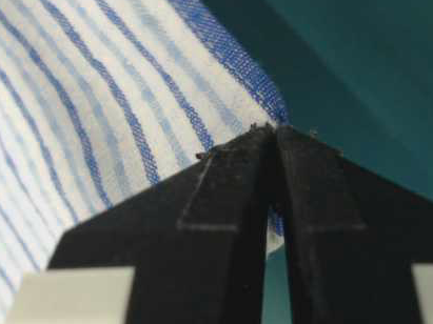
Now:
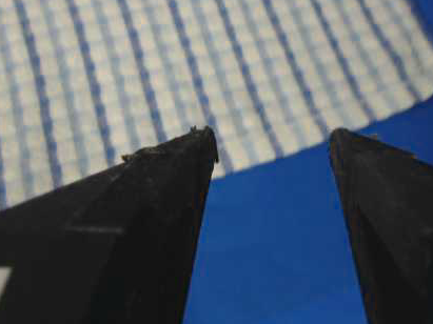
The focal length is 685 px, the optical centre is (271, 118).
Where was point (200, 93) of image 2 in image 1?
out of view
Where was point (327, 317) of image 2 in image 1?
out of view
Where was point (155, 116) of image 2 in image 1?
out of view
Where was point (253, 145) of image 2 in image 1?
out of view
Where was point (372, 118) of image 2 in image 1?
out of view
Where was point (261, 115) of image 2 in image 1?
out of view
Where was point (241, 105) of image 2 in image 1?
out of view
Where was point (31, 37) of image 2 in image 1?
out of view
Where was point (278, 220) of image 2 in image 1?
out of view
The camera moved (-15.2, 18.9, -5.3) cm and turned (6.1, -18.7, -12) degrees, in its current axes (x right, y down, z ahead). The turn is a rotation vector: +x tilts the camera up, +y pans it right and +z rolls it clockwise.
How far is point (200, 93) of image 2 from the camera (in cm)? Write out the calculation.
Match in image 1: out of view, so can't triangulate
Depth ≈ 35.0 cm
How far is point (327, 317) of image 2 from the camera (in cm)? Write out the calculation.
Match in image 1: out of view, so can't triangulate
Depth ≈ 31.1 cm
